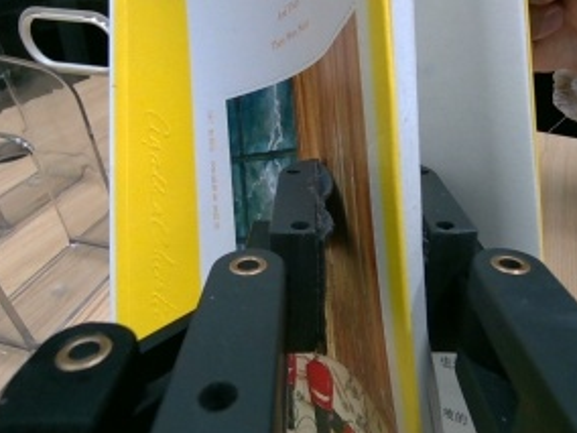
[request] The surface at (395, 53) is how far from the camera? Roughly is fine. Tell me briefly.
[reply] The camera is 7 centimeters from the surface at (395, 53).
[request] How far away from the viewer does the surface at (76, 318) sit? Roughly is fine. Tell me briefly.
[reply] That's 26 centimeters.
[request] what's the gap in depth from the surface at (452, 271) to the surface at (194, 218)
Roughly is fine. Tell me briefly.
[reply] Around 8 centimeters deeper.
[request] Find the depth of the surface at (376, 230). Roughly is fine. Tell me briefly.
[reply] 8 centimeters from the camera.
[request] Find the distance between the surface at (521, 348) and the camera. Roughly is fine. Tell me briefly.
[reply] The surface at (521, 348) sits about 5 centimeters away.
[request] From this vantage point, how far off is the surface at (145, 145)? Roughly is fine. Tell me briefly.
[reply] Looks like 16 centimeters.
